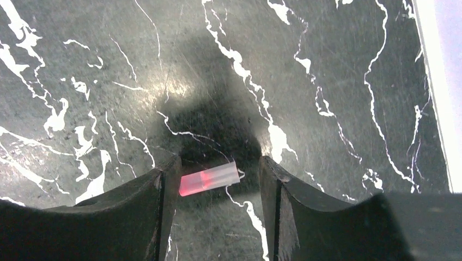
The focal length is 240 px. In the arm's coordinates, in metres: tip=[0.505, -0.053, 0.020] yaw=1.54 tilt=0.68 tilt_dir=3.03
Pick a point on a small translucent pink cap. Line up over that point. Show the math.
Small translucent pink cap: pixel (220, 176)
Going straight down, the gripper lands at: (218, 157)
Offset right in the image ≈ 0.001 m
Offset up in the image ≈ -0.010 m
Image right, in the arm's axes = (cos(yaw), sin(yaw)) = (cos(1.54), sin(1.54)) = (0.031, 1.000)
Image up, in the arm's axes = (-sin(yaw), cos(yaw)) = (-1.000, 0.031)
Move = offset right × image right + offset up × image up = 0.001 × (0.031, 1.000) + (-0.010) × (-1.000, 0.031) = (0.010, 0.001) m
Goal = tip + move = (0.505, -0.053) + (0.010, 0.001) = (0.515, -0.052) m
Length of the move = √(0.010² + 0.001²) = 0.010 m
Already lined up (within 0.02 m)? 0.010 < 0.02, so yes
